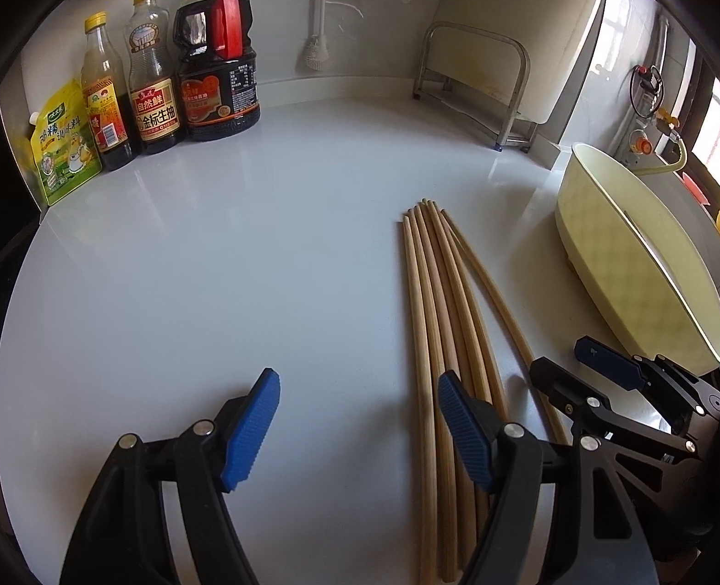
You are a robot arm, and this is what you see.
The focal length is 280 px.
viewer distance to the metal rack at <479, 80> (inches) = 12
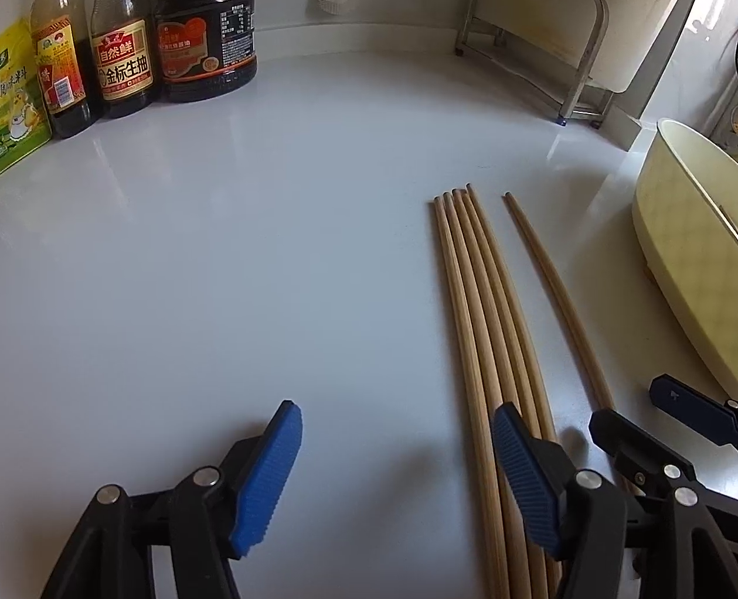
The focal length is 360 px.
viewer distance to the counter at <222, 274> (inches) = 7
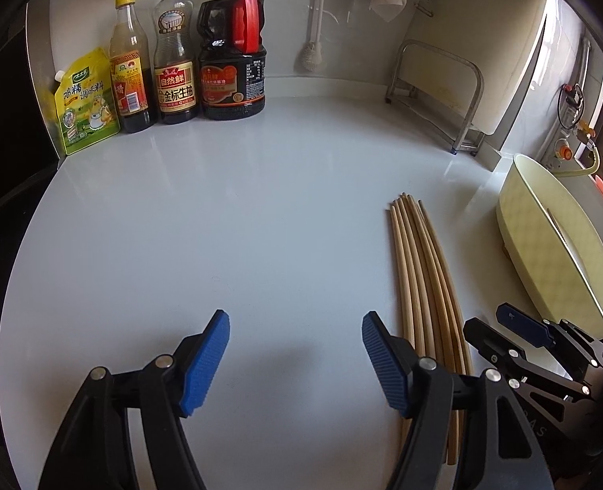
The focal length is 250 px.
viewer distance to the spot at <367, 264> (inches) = 7
